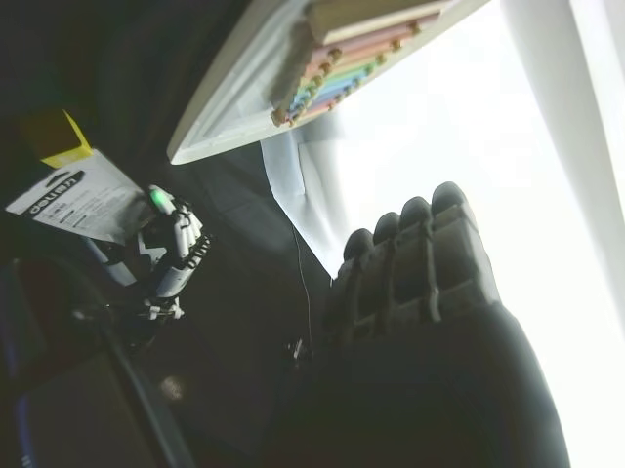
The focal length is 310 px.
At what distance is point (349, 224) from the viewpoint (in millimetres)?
653
